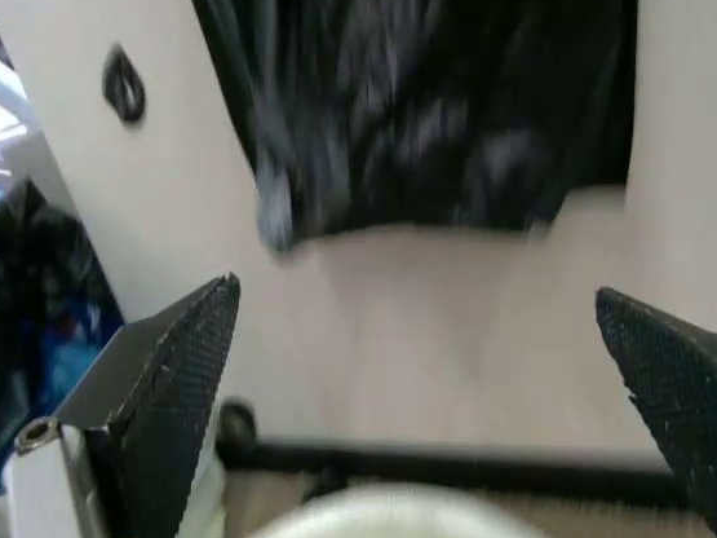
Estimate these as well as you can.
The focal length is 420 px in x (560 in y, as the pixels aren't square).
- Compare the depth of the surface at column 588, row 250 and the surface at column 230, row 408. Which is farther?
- the surface at column 230, row 408
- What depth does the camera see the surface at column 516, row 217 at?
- 36.1 cm
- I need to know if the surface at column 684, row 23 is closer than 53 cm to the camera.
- yes
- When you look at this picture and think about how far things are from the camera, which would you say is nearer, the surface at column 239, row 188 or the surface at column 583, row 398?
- the surface at column 583, row 398
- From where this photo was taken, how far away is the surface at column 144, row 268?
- 63.3 cm
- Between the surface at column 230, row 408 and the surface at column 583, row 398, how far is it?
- 50.5 cm
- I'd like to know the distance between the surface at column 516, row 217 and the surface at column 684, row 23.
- 15.5 cm
